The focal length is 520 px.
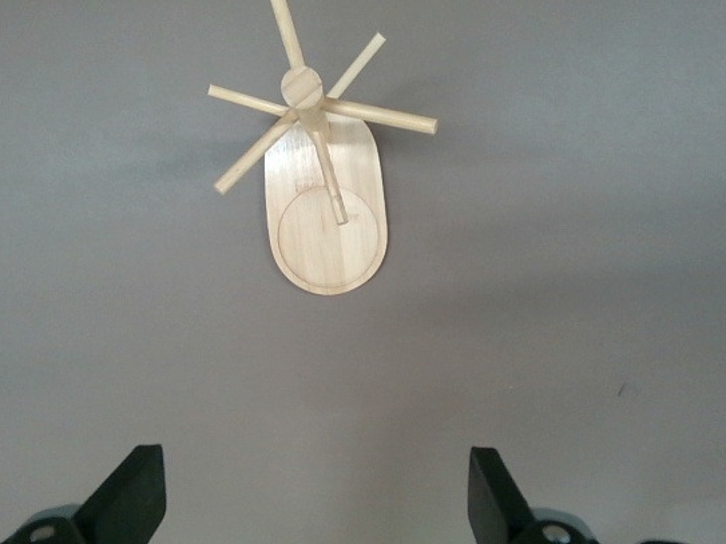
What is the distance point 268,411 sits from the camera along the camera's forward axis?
64.8 centimetres

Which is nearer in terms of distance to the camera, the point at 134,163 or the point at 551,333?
the point at 134,163

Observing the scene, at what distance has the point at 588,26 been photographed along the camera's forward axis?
590 millimetres

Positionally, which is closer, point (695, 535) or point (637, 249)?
point (637, 249)

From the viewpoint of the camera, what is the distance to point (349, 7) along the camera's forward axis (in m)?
0.574

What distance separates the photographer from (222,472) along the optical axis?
0.659 meters

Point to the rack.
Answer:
(322, 178)

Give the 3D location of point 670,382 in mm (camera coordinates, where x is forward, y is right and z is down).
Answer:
(668, 395, 143)

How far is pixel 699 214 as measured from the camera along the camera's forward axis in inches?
24.95

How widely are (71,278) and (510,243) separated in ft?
1.728

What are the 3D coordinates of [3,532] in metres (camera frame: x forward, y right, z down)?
(0.658, -0.474, 0.344)

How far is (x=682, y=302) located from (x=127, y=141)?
2.283 feet

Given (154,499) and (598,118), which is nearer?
(154,499)

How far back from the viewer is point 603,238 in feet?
2.075

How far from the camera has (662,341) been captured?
65.8 cm

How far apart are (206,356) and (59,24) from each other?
1.334 ft

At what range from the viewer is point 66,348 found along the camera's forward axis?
62.1cm

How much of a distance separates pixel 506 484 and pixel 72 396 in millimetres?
650
